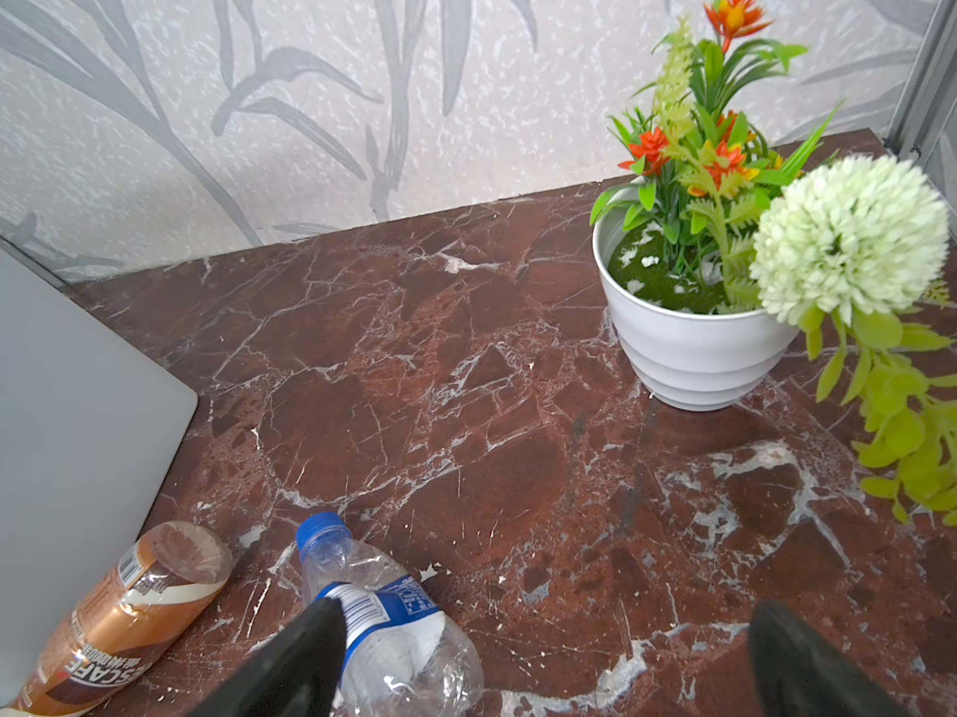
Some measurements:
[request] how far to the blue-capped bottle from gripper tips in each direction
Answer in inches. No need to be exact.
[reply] left: 2 inches, down: 5 inches and forward: 2 inches
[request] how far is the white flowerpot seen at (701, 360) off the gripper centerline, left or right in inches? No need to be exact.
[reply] right: 4 inches
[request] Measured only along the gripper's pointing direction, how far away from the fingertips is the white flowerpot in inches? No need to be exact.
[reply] 6 inches
